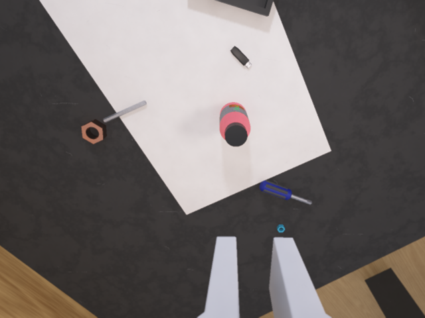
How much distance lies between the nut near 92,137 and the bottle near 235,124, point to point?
25 centimeters

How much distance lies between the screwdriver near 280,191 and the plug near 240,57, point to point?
23 centimeters

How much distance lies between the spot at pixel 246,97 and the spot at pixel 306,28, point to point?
13 centimeters

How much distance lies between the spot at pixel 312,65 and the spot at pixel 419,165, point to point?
27 centimeters

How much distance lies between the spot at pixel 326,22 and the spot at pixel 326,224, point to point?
36 centimeters

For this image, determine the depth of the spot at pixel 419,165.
49 centimeters

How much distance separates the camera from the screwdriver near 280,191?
50 centimeters

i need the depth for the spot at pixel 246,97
45 centimeters

